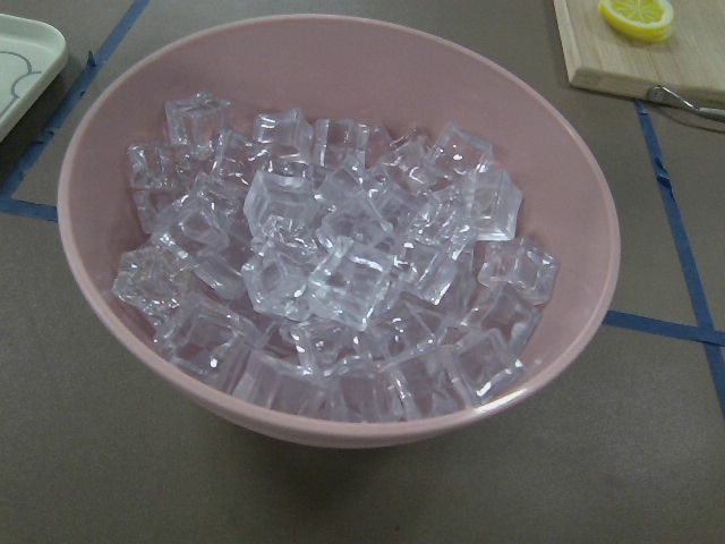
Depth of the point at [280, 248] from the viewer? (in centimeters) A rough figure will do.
about 21 centimeters
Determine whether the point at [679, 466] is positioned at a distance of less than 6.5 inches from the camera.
no
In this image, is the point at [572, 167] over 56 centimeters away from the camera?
no
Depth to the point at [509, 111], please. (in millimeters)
about 252 millimeters
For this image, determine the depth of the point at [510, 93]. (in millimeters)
about 250 millimeters
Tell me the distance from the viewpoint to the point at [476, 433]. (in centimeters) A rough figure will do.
about 25 centimeters
